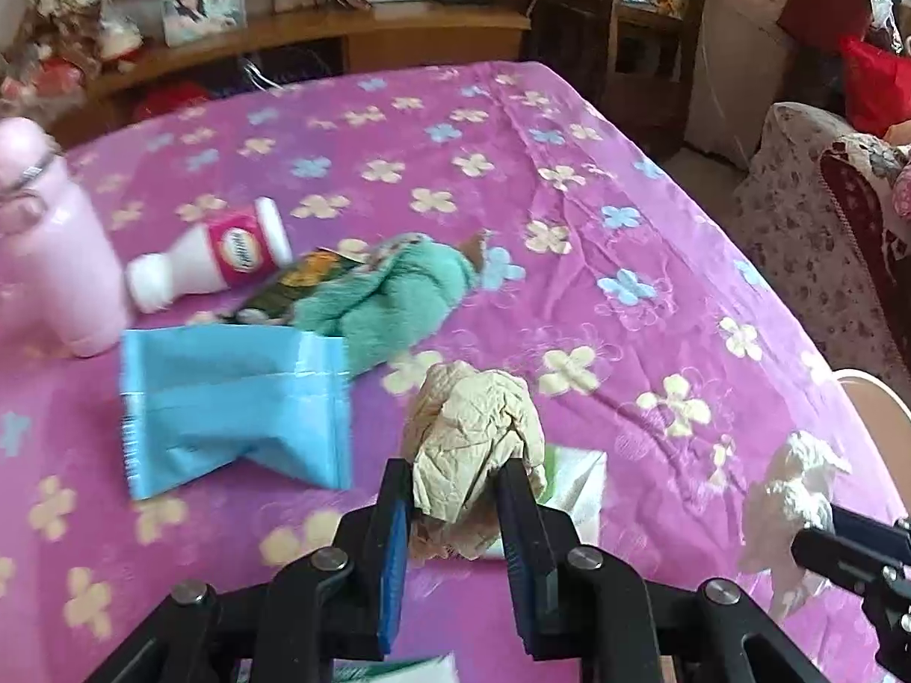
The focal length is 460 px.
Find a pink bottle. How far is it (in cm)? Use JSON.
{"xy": [66, 258], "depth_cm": 19.7}
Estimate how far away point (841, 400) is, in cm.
26.1
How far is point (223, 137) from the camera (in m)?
0.439
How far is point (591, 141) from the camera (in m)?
0.457
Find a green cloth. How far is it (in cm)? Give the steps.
Position in the image: (397, 299)
Endpoints: (363, 266), (413, 344)
Apparent size = √((413 - 363)² + (344 - 266)²) = 93 px
Physical size ≈ 5.0 cm
Depth = focal length × physical size / apparent size = 460 × 5.0 / 93 = 24.7 cm
